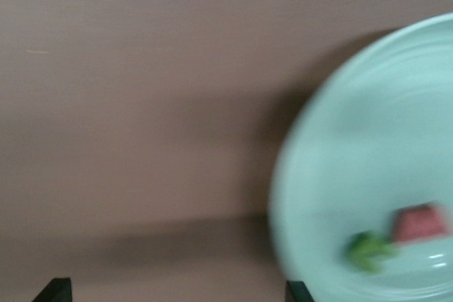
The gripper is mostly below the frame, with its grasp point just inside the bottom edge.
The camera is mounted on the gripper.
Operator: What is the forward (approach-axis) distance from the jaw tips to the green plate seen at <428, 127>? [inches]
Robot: about 2.3 inches
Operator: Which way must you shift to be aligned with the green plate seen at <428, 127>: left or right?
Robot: right
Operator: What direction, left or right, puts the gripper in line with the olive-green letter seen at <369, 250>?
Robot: right
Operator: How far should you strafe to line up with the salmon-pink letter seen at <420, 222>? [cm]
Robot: right by 14.9 centimetres
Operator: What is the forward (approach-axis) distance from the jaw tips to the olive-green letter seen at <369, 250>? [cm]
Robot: about 6.6 centimetres
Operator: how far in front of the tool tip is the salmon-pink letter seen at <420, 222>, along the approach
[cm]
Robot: about 6.5 centimetres
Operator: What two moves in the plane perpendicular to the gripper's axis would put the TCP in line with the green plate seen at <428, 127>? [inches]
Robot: right by 5.7 inches / up by 2.8 inches
